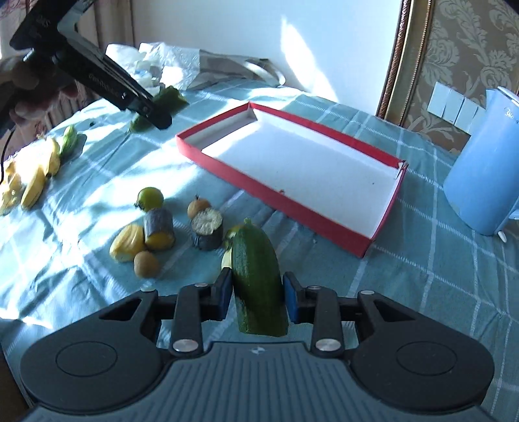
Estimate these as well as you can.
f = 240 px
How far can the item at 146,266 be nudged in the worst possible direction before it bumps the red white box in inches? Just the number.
5.4
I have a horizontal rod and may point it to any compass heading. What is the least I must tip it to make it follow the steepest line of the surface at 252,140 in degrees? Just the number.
1
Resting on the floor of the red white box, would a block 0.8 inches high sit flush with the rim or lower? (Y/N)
Y
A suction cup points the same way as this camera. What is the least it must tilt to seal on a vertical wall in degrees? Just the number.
48
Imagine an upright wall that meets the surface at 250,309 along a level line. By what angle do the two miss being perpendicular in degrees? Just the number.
38
